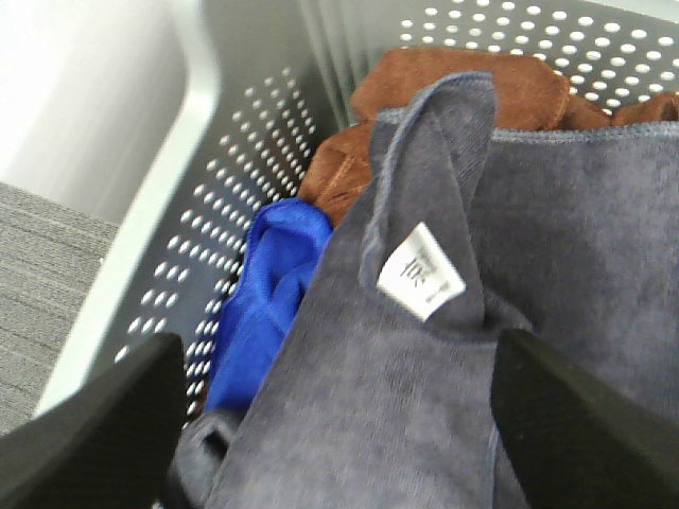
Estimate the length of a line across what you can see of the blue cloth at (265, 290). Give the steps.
Real size ~ 10.4 cm
Edges: (216, 407), (302, 202)
Size in pixels = sqrt((302 - 216)**2 + (407 - 202)**2) = 222 px
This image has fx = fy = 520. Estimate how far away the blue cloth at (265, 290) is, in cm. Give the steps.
Depth = focal length * real size / size in pixels = 520 * 10.4 / 222 = 24.4 cm
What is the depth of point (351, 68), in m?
0.272
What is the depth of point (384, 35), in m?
0.252
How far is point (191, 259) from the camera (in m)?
0.208
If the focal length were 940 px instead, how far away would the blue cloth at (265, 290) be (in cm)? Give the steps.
Depth = focal length * real size / size in pixels = 940 * 10.4 / 222 = 44.0 cm
